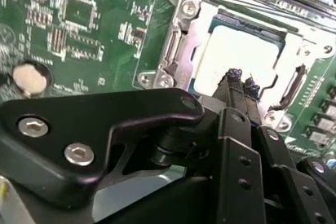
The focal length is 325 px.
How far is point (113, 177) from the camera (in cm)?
9.3
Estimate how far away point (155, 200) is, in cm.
7.4
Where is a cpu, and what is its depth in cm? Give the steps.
Location: (237, 52)
Endpoints: (201, 56), (273, 77)
Size in pixels = sqrt((273 - 201)**2 + (77 - 56)**2) = 75 px
Physical size ~ 4.3 cm
Depth = focal length * physical size / size in pixels = 325 * 4.3 / 75 = 18.6 cm
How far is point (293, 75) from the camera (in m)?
0.189
